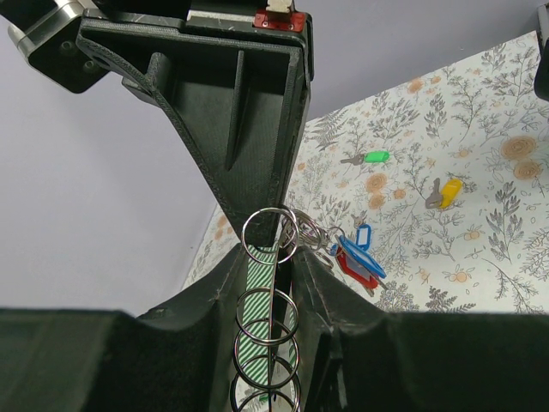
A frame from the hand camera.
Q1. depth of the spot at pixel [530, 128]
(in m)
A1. 0.440

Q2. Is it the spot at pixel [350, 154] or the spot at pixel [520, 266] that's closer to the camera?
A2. spot at pixel [520, 266]

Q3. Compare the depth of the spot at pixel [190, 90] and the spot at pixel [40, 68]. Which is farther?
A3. spot at pixel [40, 68]

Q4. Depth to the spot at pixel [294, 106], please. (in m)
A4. 0.135

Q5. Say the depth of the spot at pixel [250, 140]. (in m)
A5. 0.141

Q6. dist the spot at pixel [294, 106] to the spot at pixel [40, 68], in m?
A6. 0.146

